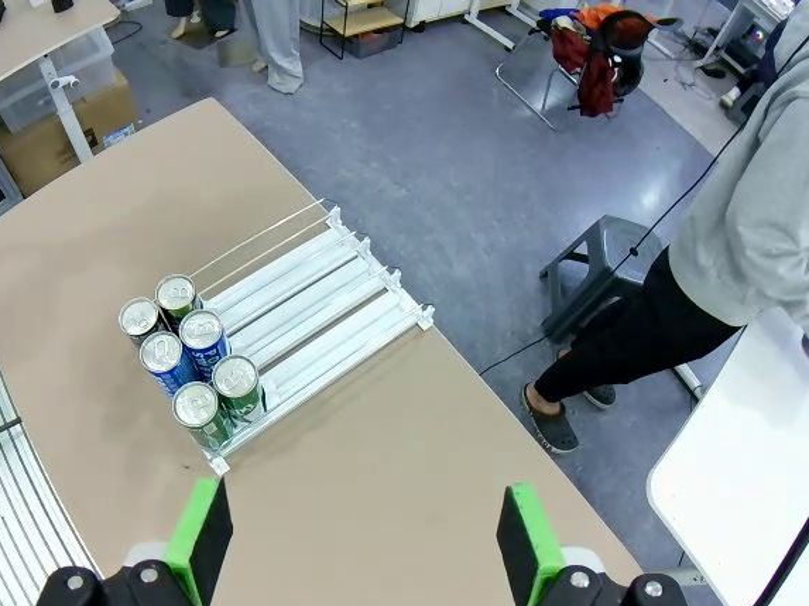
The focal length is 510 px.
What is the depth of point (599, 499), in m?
1.600
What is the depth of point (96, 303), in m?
0.733
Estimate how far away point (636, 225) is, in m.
1.532
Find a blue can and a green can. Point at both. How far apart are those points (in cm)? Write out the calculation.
Blue can: at (202, 331), depth ≈ 57.3 cm
Green can: at (236, 380), depth ≈ 55.4 cm
Gap in the image plane ≈ 7.2 cm
Depth gap = 57.3 - 55.4 = 1.9 cm
Straight-line distance = sqrt(gap in the image plane^2 + depth gap^2) = sqrt(7.2^2 + 1.9^2) = 7.4 cm
